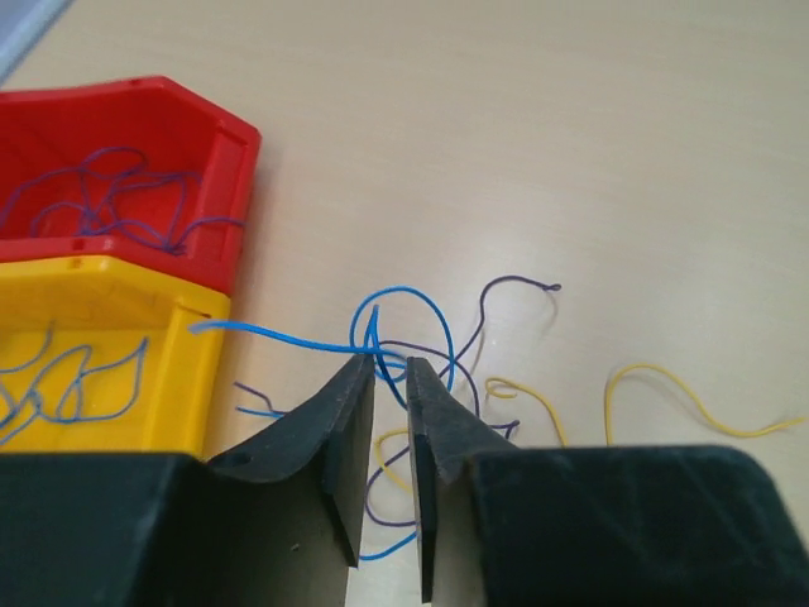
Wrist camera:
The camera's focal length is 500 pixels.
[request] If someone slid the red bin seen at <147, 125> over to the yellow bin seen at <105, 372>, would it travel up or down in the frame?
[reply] down
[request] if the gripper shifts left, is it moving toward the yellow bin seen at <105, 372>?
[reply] yes
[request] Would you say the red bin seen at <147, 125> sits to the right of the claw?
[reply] no
